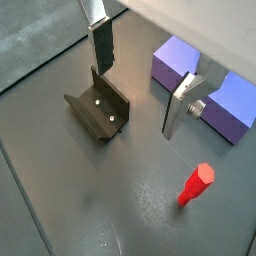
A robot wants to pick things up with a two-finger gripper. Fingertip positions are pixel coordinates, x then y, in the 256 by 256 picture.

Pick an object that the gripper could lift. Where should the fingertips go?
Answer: [[185, 168], [209, 200]]

